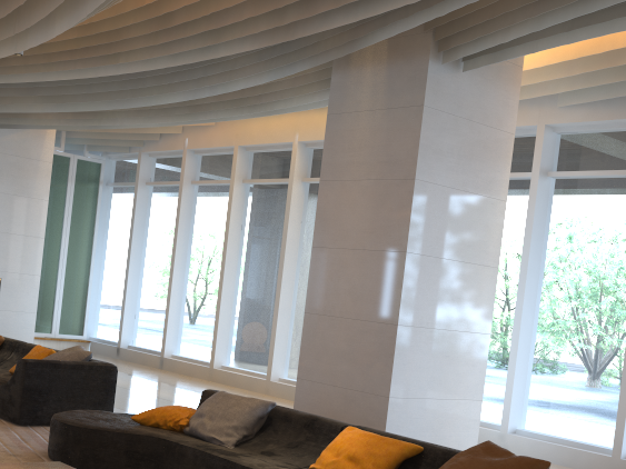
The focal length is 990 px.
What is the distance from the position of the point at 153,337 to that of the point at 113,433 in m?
9.63

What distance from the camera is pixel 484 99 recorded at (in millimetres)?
8985

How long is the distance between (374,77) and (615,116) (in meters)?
2.62

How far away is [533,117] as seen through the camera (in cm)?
1066

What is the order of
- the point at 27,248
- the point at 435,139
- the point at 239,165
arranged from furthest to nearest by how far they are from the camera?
1. the point at 27,248
2. the point at 239,165
3. the point at 435,139

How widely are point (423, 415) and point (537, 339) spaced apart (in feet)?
7.86

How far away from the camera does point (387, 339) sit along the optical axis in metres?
8.43

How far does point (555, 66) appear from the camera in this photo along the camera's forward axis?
9953mm

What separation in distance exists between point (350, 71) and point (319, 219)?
1382 mm

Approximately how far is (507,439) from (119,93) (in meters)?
6.39

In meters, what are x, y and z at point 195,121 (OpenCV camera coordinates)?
(-1.55, -1.47, 13.26)

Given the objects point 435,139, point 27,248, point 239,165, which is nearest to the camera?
point 435,139

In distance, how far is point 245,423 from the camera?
6763 millimetres

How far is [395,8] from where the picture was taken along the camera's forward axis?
7173mm

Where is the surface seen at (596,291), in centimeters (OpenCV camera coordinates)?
(290, 58, 999)

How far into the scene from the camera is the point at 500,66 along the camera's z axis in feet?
29.9

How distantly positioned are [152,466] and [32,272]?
408 inches

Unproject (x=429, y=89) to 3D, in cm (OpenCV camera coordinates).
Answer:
(99, -122, 852)

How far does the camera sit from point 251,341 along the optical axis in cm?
1425

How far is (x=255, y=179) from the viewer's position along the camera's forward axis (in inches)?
573

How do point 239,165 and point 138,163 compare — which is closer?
point 239,165

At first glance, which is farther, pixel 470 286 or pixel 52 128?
pixel 52 128
